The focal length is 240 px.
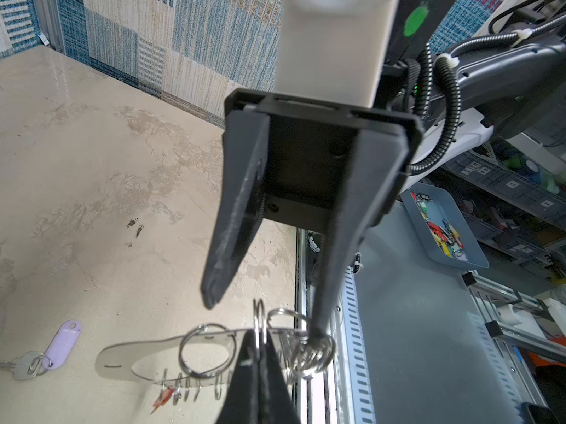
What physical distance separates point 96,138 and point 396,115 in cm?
52.9

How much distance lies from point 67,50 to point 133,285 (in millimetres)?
651

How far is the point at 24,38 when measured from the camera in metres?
0.472

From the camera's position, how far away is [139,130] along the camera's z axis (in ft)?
1.598

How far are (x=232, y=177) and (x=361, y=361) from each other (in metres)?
0.437

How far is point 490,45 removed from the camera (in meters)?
0.284

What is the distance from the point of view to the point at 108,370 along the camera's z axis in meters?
0.262

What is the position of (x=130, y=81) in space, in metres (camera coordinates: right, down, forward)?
(-0.418, -0.335, 0.600)

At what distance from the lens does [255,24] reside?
1.649ft

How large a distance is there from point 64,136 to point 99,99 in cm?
13.8

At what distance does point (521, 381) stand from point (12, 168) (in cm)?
104.7

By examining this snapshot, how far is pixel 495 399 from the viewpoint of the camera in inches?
20.35

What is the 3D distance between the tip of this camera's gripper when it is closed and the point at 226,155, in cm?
7.4

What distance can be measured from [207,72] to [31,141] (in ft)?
1.271

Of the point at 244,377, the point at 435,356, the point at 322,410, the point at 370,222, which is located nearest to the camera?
the point at 244,377

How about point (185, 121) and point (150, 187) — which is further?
point (185, 121)

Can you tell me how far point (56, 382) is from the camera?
23.7 cm

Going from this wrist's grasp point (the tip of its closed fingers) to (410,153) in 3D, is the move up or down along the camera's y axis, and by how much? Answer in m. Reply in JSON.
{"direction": "up", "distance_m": 0.073}

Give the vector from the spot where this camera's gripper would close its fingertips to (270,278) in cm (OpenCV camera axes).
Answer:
(-1.6, 6.5, 33.7)

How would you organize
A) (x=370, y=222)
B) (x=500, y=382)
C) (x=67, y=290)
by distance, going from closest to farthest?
(x=370, y=222) < (x=67, y=290) < (x=500, y=382)

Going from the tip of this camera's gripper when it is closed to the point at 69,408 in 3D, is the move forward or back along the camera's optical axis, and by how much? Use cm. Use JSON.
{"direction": "forward", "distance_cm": 13.6}

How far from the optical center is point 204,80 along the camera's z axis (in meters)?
0.588

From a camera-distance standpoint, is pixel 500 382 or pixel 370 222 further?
pixel 500 382

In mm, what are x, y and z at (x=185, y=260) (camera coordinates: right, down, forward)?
(-162, 74, 378)

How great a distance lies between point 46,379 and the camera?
0.234 metres

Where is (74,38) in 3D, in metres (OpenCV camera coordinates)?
(-0.526, -0.412, 0.536)

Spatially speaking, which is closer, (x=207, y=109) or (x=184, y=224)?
(x=184, y=224)
